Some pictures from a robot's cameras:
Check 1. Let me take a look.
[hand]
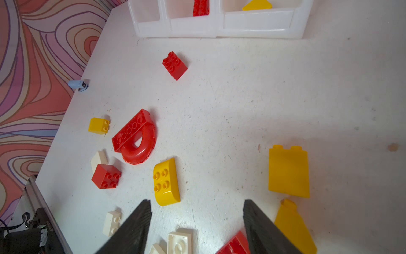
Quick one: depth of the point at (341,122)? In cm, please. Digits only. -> 15.1
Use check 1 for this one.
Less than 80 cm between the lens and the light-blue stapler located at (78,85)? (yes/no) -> Yes
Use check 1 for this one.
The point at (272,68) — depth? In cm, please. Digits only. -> 20.3
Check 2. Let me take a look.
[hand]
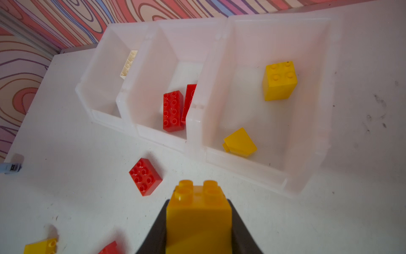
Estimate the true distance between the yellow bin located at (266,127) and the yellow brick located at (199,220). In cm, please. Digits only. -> 17.5
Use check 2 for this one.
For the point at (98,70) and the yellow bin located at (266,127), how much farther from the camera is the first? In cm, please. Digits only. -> 7.8
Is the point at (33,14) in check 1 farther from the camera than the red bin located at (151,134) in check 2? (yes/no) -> Yes
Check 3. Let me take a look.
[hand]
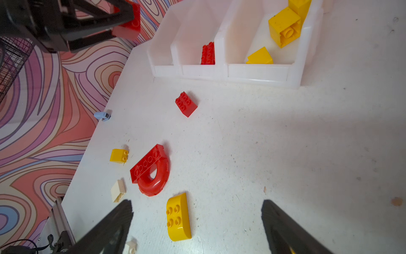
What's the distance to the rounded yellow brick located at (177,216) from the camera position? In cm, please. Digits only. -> 23.1
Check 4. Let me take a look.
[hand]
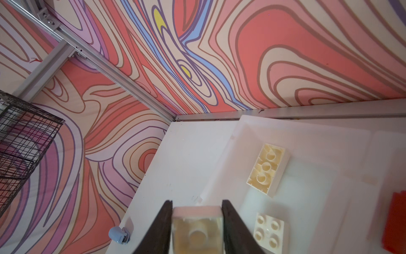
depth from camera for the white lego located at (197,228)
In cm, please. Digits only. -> 8.0
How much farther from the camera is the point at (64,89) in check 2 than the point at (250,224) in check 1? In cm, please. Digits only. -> 33.6
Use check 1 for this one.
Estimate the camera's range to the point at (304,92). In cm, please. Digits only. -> 17.6
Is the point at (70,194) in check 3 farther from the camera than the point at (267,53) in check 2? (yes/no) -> Yes
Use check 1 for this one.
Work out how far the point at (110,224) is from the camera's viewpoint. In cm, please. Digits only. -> 24.9
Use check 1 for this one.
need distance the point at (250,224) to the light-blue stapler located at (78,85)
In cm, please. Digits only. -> 62.6
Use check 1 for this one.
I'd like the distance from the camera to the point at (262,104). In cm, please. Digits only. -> 19.6
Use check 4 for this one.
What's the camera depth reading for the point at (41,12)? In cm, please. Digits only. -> 35.8
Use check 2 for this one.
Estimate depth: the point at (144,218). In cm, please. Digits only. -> 23.2
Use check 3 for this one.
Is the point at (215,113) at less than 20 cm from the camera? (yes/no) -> No
